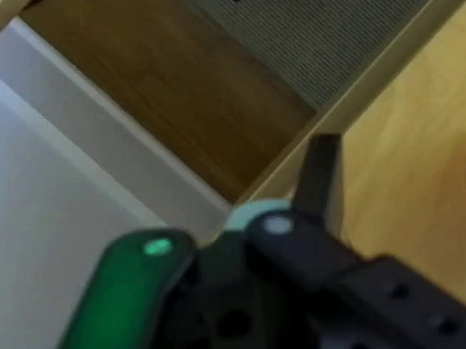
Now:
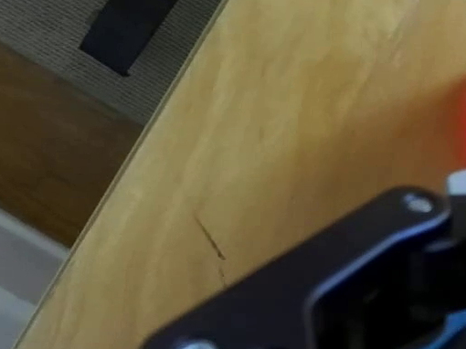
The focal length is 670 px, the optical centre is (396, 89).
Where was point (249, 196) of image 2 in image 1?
[391, 225]
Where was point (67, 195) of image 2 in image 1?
[164, 93]
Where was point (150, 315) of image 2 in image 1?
hidden
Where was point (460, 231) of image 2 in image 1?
on the gripper
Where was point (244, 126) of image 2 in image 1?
[398, 169]
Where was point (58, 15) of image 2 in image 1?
out of view
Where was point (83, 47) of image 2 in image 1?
out of view
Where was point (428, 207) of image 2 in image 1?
on the gripper
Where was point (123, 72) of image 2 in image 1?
out of view
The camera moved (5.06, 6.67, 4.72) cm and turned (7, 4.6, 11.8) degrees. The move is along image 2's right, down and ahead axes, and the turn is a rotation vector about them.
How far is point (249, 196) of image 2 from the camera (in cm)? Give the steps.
Match in image 1: (391, 225)
Lens distortion: small
Without the rotation = (391, 225) rotated by (-7, -4.6, -11.8) degrees = (374, 316)
Shift in x = 374 - 249 = 125 px
Pixels from centre = 374 - 396 = -22 px
Depth = (focal length * move right - pixels from centre * move ahead) / shift = (670 * 5.06 - (-22) * 4.72) / 125 = (3390.2 - (-103.84)) / 125 = 3494.04 / 125 = 28.0 cm
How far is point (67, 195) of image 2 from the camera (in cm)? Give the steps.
Match in image 1: (164, 93)
Lens distortion: small
Without the rotation = (164, 93) rotated by (-7, -4.6, -11.8) degrees = (113, 232)
Shift in x = 113 - 67 = 46 px
Pixels from centre = 113 - 396 = -283 px
Depth = (focal length * move right - pixels from centre * move ahead) / shift = (670 * 5.06 - (-283) * 4.72) / 46 = (3390.2 - (-1335.76)) / 46 = 4725.96 / 46 = 102.7 cm
